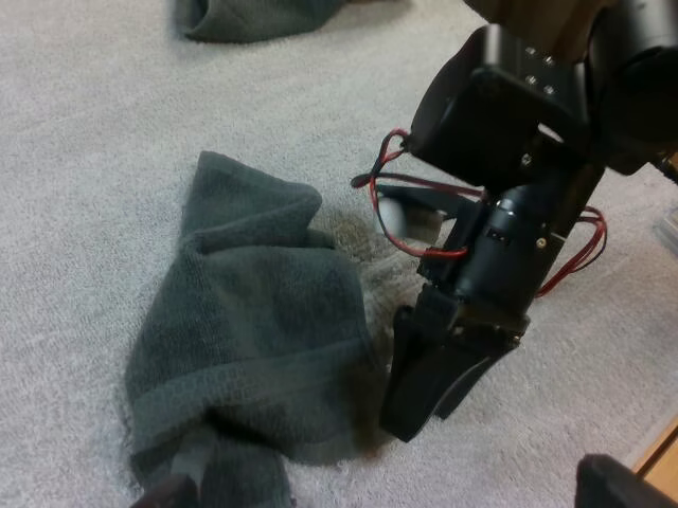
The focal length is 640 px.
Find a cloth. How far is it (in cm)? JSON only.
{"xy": [206, 20], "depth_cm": 54.1}
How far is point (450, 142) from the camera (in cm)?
31.2
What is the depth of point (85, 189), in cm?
44.1
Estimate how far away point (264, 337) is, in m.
0.397
